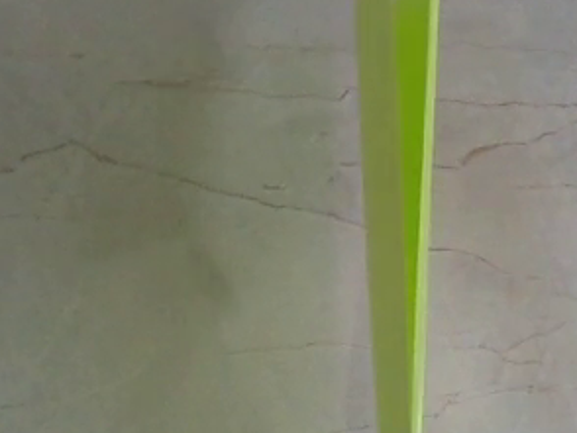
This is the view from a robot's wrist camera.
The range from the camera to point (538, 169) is 195 millimetres.
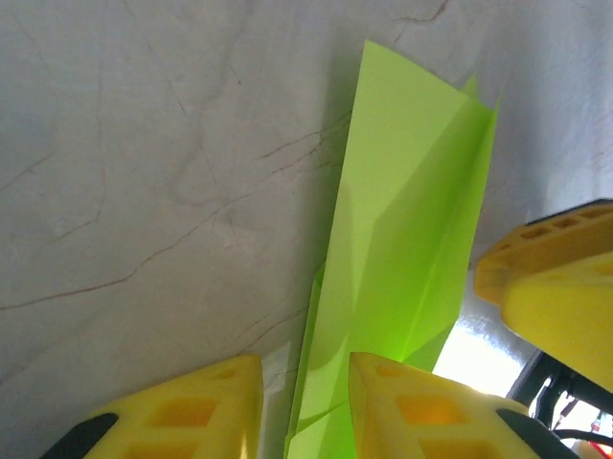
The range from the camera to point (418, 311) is 140 millimetres.
